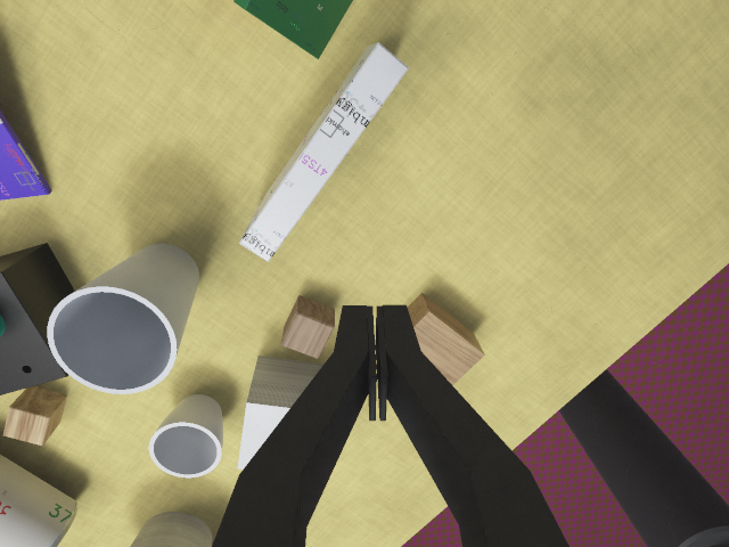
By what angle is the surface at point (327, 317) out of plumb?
1°

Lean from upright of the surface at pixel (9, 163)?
67°

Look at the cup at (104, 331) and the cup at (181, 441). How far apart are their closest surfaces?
6.6 cm

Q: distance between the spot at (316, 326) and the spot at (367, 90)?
16.3 cm

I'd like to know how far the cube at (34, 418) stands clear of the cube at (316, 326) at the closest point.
17.5 cm

